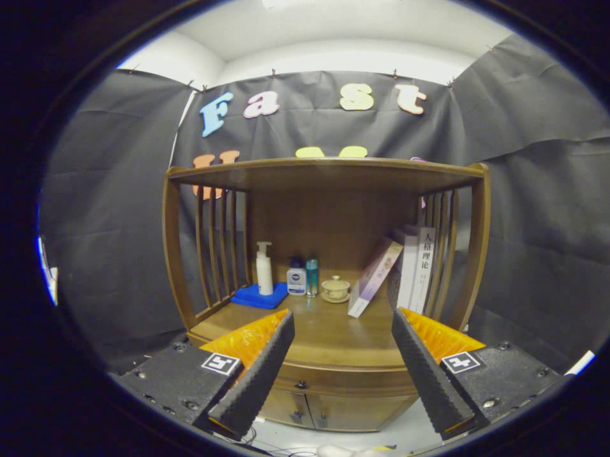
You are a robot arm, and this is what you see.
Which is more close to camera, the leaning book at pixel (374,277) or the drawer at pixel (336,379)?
The drawer.
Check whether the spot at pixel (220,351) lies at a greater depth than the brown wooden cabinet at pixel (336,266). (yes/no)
No.
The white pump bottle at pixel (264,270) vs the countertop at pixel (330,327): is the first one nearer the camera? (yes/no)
No.
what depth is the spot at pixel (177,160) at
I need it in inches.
43.3 inches.
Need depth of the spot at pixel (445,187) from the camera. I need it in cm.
31.5 centimetres.
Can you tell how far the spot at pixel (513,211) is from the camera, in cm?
47.8 centimetres.
